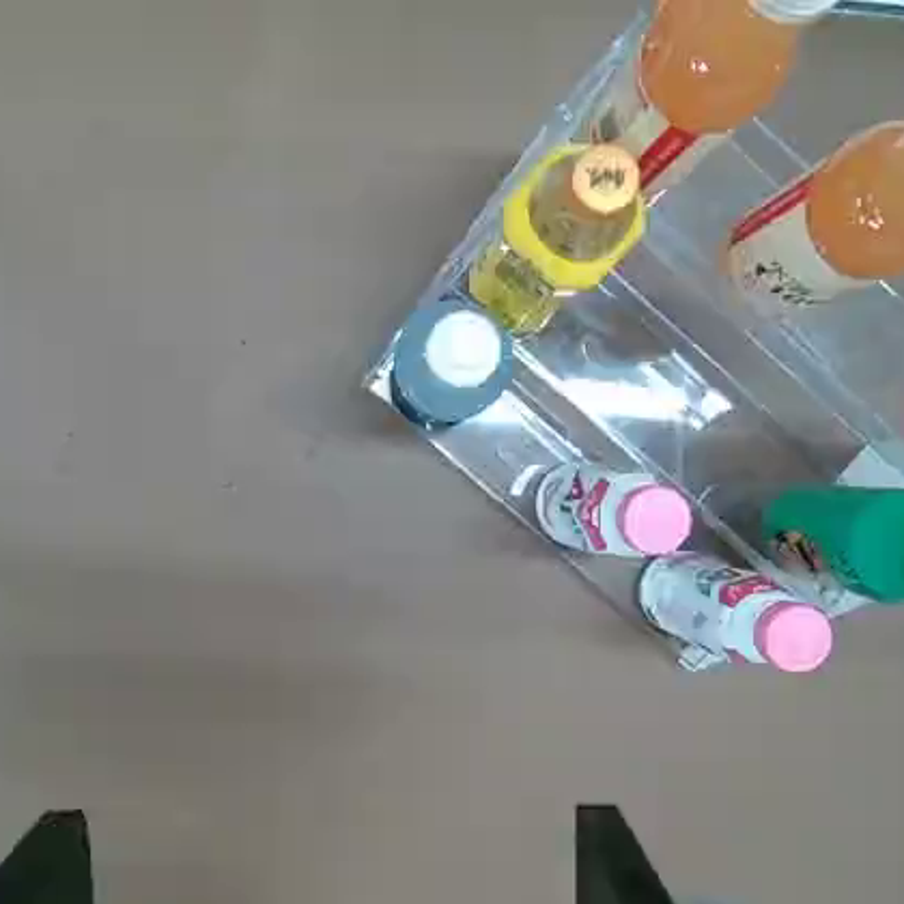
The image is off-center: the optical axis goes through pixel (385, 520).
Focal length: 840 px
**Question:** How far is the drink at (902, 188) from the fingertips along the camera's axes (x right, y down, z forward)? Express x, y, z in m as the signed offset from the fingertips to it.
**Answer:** (0.208, -0.183, 0.164)

